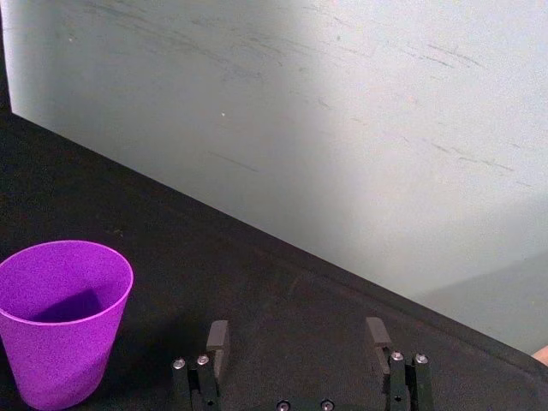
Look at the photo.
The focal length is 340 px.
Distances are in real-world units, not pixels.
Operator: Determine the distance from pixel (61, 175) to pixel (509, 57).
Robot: Around 0.663 meters
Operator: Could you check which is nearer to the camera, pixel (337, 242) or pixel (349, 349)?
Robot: Pixel (349, 349)
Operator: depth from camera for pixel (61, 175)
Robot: Around 0.397 meters
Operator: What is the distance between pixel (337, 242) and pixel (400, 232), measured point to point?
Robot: Around 0.131 meters
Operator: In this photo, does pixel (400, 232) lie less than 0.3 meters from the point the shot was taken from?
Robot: No
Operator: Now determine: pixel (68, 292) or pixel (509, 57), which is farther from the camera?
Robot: Pixel (509, 57)
